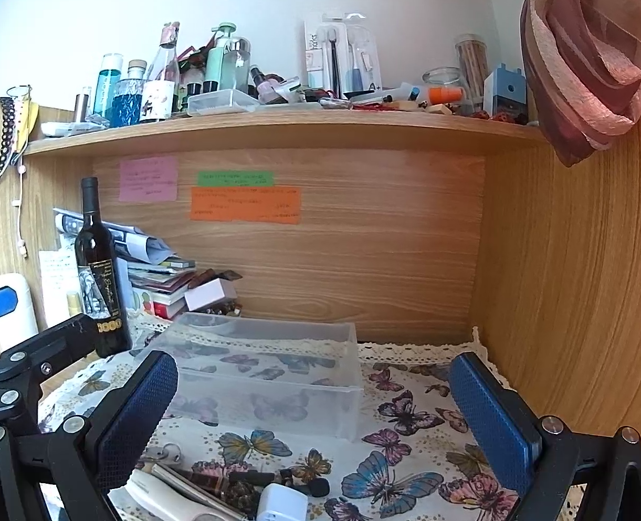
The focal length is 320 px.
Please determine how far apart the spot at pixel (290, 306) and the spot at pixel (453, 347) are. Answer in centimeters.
29.3 cm.
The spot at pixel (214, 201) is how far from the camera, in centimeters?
55.5 cm.
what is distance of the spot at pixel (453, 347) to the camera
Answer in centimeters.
47.9 cm.
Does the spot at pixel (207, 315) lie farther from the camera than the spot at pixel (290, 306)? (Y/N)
N.
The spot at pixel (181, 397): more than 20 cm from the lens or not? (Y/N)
Y.
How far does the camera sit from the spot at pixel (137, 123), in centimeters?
36.6 cm.
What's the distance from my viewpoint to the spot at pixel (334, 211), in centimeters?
54.0 cm.
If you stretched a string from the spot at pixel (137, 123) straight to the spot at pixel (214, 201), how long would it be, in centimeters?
21.6 cm.
